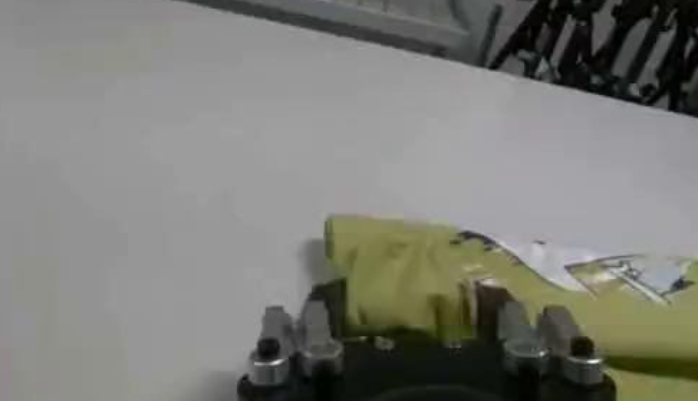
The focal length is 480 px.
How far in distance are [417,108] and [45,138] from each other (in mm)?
301

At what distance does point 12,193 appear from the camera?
25.6cm

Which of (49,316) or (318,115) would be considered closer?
(49,316)

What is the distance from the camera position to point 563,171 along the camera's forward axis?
0.403 meters

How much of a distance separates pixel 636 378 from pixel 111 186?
0.961 feet

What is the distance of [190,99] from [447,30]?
75.4 centimetres

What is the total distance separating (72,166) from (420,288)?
21.2cm

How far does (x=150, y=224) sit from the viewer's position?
25.6 centimetres

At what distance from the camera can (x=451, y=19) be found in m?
1.101

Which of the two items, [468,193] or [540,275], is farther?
[468,193]

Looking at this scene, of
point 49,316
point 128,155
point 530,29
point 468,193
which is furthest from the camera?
point 530,29

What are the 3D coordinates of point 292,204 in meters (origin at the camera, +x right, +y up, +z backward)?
(-0.034, -0.002, -0.293)

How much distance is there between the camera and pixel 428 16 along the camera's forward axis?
107.1cm

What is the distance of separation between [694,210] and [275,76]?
39.7 centimetres

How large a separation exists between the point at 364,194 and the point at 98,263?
0.158 meters

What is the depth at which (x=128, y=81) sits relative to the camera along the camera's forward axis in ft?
1.267

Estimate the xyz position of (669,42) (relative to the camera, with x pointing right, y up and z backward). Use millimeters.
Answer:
(897, 440, -1237)

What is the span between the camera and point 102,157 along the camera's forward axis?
0.296 m

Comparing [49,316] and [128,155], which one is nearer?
[49,316]

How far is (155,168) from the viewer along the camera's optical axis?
0.976 feet

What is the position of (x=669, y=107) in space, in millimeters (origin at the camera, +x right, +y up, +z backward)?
(920, 266, -1278)

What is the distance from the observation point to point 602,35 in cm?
118.0

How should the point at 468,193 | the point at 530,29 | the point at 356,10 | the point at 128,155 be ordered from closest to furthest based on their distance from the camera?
the point at 128,155, the point at 468,193, the point at 356,10, the point at 530,29
